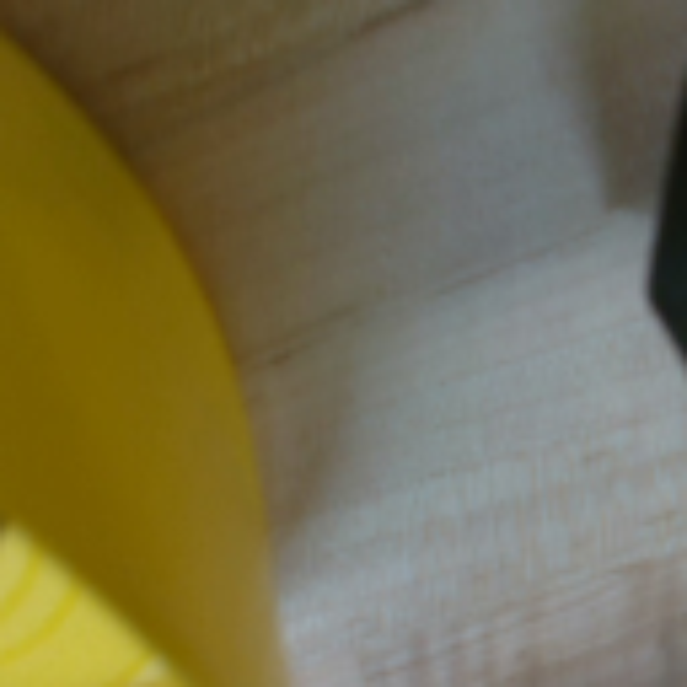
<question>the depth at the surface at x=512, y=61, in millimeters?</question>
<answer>71 mm</answer>
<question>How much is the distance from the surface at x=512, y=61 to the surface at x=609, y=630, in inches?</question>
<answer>2.9 in</answer>
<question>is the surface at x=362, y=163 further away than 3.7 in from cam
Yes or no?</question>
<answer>no</answer>
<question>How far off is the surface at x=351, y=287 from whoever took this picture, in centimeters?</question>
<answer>8.1 cm</answer>
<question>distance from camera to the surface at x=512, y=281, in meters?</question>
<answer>0.082 m</answer>
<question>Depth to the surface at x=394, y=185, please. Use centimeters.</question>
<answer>7.6 cm</answer>
